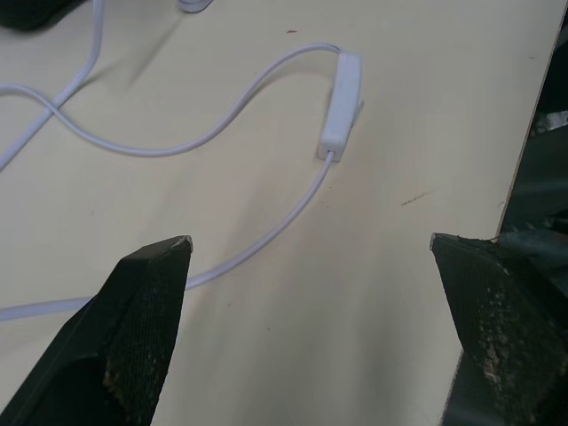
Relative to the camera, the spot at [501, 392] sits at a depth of 7 centimeters.
